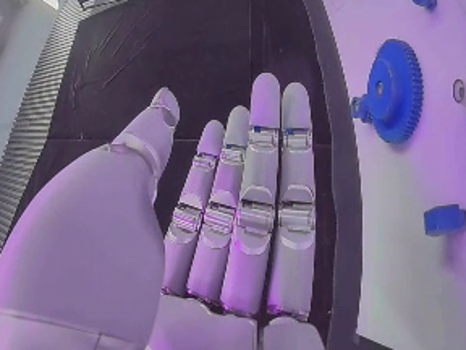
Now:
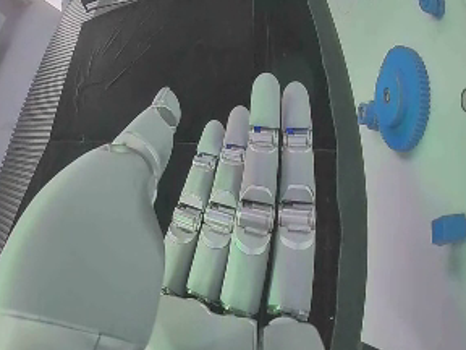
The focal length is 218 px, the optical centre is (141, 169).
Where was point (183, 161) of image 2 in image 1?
[182, 160]
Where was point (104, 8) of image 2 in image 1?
[100, 7]
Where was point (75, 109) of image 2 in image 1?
[72, 108]
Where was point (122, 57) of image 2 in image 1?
[119, 55]
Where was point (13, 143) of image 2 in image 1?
[11, 143]
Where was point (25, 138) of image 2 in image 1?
[22, 138]
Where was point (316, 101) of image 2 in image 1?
[314, 100]
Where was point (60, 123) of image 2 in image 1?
[58, 122]
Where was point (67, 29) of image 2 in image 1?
[64, 28]
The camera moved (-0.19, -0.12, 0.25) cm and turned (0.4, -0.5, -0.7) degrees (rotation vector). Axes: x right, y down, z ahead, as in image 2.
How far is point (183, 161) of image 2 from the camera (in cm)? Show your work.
Match in image 1: (182, 160)
Lens distortion: small
With the camera's turn undone = (182, 160) rotated by (-0.4, 0.5, 0.7) degrees = (184, 162)
Shift in x = 184 − 183 = 1 px, too small to triangulate
Estimated depth ≈ 69.4 cm
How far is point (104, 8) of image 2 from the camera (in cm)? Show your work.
Match in image 1: (100, 7)
Lens distortion: too large to triangulate
Estimated depth ≈ 128.0 cm
